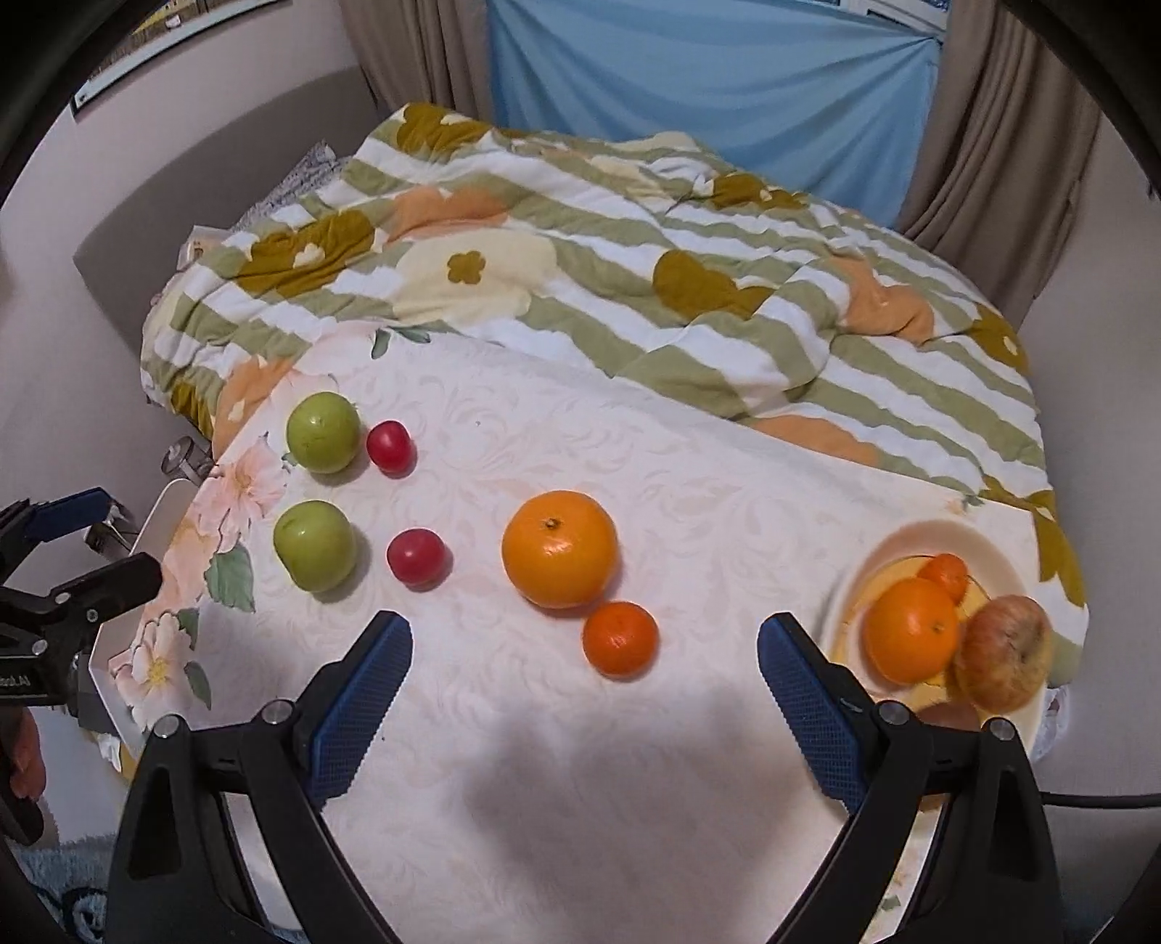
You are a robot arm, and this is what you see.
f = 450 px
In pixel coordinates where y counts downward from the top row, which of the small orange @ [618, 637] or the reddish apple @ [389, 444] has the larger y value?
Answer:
the small orange
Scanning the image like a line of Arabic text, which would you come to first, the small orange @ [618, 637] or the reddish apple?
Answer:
the small orange
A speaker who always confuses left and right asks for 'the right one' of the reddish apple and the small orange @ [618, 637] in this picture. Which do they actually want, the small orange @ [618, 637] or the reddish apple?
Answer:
the reddish apple
